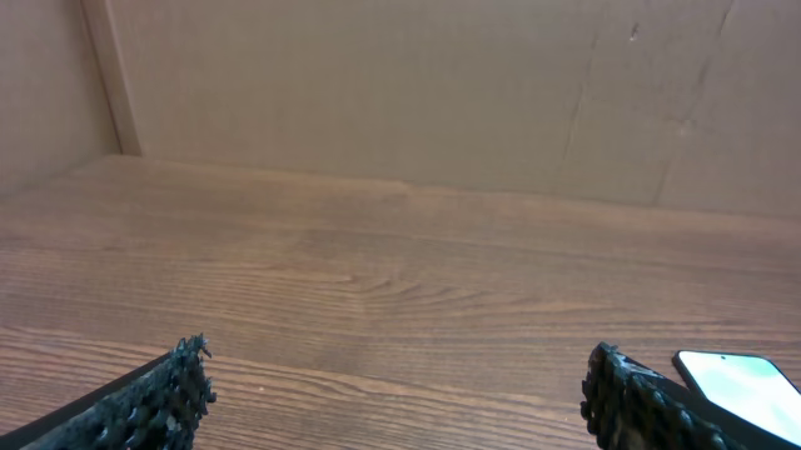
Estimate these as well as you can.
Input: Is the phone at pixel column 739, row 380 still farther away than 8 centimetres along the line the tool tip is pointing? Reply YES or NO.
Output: YES
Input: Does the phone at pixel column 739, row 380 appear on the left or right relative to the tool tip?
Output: right
